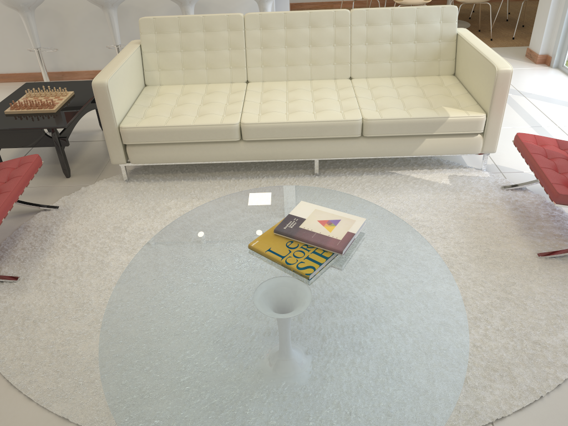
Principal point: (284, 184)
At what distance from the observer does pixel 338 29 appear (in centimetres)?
363

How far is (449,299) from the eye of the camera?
180 cm

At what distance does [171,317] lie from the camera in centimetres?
177

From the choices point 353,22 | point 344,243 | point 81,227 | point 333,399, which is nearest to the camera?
point 333,399

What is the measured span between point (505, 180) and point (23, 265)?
2.97 m

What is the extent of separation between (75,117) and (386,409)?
283cm

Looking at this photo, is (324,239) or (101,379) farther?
(324,239)

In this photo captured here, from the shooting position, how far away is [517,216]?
2.89m

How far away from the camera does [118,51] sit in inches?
189

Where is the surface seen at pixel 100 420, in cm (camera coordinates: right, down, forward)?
(-70, 90, 187)

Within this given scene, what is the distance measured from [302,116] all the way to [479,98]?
118cm

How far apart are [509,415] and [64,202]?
9.06 feet

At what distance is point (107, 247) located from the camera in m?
2.79

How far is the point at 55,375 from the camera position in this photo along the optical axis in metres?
2.05

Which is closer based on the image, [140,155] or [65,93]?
[140,155]

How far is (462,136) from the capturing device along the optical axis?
3.18 m

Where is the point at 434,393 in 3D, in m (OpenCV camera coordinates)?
(0.45, 0.63, 1.47)

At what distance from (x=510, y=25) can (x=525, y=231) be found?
15.9ft

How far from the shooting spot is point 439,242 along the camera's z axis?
2.71 m

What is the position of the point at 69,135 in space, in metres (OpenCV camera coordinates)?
(-1.54, -0.35, 3.51)

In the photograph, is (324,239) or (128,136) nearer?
(324,239)

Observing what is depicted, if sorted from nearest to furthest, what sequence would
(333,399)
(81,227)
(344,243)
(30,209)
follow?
1. (333,399)
2. (344,243)
3. (81,227)
4. (30,209)

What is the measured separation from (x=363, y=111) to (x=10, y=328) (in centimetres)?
232
